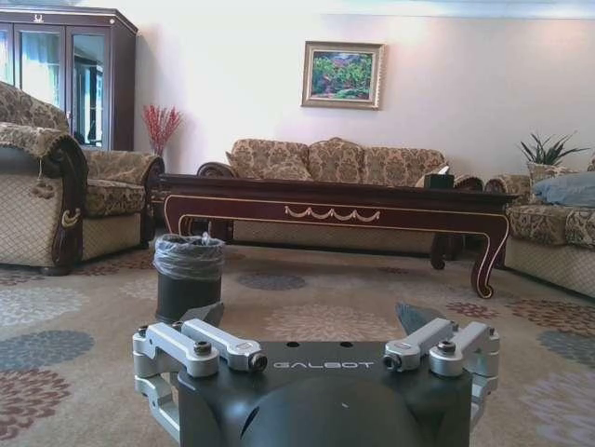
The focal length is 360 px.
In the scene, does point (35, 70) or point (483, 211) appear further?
point (35, 70)

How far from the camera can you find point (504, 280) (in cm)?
218.3

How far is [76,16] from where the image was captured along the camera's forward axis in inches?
134.75

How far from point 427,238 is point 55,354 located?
8.245 ft

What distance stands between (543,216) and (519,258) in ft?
1.37

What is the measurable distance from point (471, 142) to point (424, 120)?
20.95 inches

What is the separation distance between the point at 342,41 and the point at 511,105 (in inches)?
71.81

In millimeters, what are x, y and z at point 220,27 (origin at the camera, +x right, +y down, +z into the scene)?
(-751, -2065, 3764)

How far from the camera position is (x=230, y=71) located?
3799 millimetres

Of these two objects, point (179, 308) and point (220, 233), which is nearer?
point (179, 308)

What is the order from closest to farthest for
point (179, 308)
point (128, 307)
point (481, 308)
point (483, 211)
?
point (179, 308) → point (128, 307) → point (481, 308) → point (483, 211)

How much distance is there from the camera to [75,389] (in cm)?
77.8

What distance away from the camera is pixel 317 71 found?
3.73 m

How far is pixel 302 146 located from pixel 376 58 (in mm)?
1199

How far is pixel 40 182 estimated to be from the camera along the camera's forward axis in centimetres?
150.6

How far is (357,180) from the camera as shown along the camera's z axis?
345.9 centimetres

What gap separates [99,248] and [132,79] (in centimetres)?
254.1

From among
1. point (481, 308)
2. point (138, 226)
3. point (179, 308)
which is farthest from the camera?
point (138, 226)

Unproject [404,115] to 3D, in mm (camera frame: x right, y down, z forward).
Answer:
(1144, -1126, 3716)

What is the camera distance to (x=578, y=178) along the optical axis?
2104 mm

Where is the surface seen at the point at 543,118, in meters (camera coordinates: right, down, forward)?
(2.511, -1.076, 3.617)

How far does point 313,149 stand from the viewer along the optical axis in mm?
3560

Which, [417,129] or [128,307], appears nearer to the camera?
[128,307]
